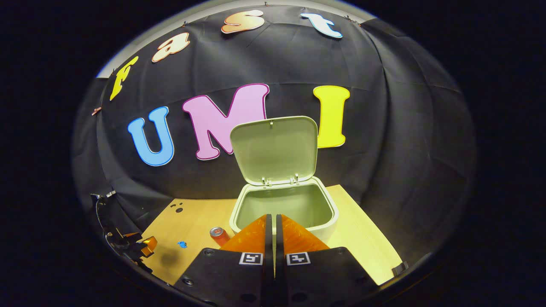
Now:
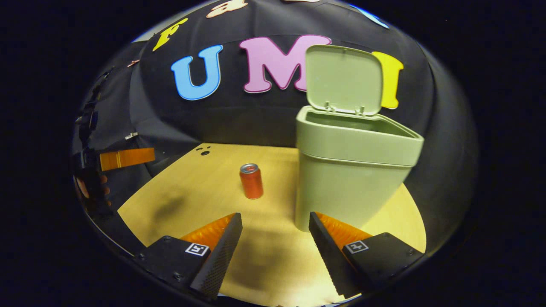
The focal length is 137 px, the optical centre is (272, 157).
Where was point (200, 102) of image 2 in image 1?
[161, 167]
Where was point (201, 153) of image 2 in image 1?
[176, 210]
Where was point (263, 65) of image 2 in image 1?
[208, 131]
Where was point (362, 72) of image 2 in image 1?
[291, 142]
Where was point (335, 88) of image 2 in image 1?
[267, 164]
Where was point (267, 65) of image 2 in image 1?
[211, 131]
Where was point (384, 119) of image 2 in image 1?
[317, 184]
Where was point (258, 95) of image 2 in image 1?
[210, 161]
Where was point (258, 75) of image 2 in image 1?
[206, 142]
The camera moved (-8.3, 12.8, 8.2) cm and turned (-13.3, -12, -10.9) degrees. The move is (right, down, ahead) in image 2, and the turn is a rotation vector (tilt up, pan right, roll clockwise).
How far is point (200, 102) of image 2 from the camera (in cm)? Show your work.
Match in image 1: (161, 167)
Lens distortion: too large to triangulate
Depth by eye: about 57.4 cm
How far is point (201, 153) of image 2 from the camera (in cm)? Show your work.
Match in image 1: (176, 210)
Lens distortion: too large to triangulate
Depth by eye: about 73.2 cm
